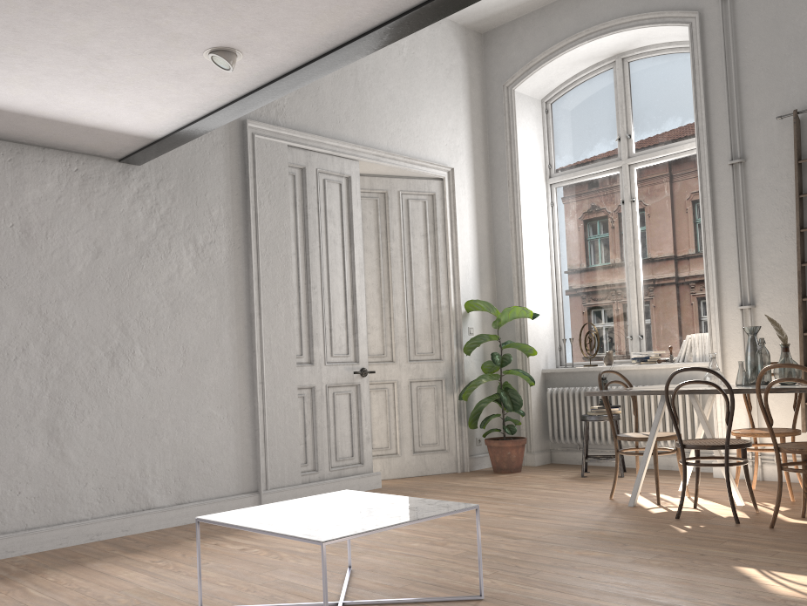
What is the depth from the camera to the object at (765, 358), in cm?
497.8
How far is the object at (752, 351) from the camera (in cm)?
512.8
